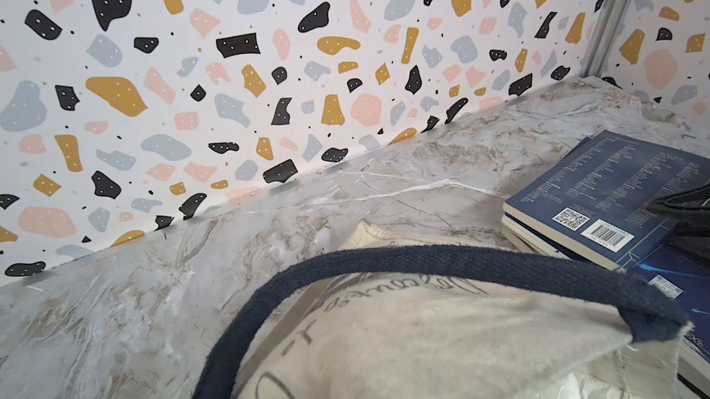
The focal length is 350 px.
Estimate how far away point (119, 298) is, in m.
0.45
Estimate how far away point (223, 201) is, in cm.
57.6
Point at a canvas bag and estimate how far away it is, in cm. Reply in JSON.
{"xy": [458, 385], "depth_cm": 9.0}
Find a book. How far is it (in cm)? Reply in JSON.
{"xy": [583, 205], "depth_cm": 38.0}
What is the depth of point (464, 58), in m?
0.60
